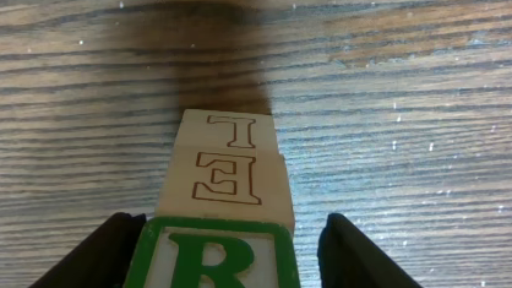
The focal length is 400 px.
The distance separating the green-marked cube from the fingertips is one inch.
